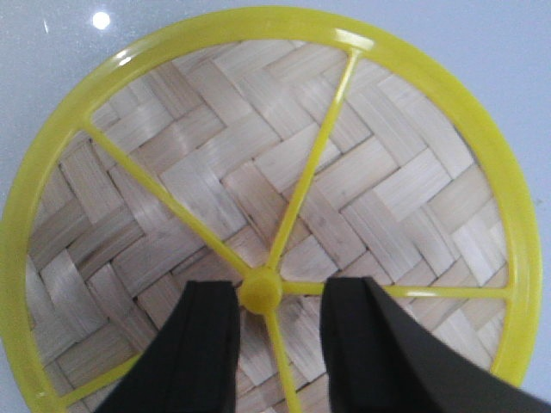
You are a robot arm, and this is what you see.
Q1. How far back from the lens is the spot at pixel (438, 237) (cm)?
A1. Looks like 16.0cm.

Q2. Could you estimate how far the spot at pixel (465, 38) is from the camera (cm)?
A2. It's roughly 19.1cm from the lens.

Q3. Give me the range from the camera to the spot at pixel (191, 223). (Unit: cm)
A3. Roughly 15.3cm from the viewpoint.

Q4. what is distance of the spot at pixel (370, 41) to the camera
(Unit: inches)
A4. Roughly 6.7in from the viewpoint.

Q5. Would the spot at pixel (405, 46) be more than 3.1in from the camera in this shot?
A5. Yes

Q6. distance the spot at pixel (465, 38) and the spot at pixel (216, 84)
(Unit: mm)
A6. It's about 115mm.

